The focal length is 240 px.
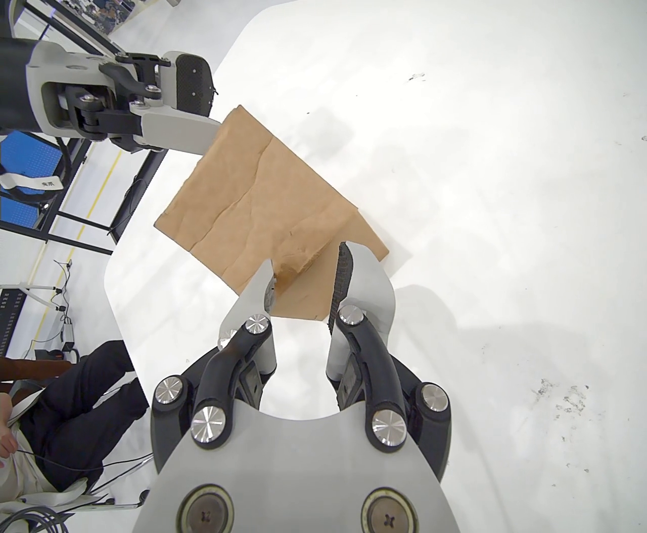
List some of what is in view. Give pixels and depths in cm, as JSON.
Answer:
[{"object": "carton", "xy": [252, 196], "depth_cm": 14.5}]

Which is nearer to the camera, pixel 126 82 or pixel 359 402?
pixel 359 402

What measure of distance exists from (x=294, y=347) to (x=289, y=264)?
0.340 feet

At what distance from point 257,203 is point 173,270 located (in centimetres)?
25.1

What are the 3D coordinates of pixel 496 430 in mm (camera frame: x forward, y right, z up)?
(130, 111, -101)

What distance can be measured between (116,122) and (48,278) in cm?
325.1

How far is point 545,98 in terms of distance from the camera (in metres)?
0.154

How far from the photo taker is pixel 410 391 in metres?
0.074

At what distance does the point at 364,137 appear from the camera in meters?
0.231

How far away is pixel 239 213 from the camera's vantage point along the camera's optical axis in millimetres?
147

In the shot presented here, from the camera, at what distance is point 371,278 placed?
0.284 ft

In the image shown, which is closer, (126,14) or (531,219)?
(531,219)

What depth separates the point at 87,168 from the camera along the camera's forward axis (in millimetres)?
2429

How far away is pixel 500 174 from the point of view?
0.528 feet

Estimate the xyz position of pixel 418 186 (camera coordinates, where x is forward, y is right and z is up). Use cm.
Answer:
(19.0, 8.9, 5.8)

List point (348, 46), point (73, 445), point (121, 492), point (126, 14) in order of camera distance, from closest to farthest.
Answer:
1. point (348, 46)
2. point (73, 445)
3. point (121, 492)
4. point (126, 14)

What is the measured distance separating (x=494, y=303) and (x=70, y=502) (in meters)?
1.249

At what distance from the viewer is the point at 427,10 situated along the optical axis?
226mm
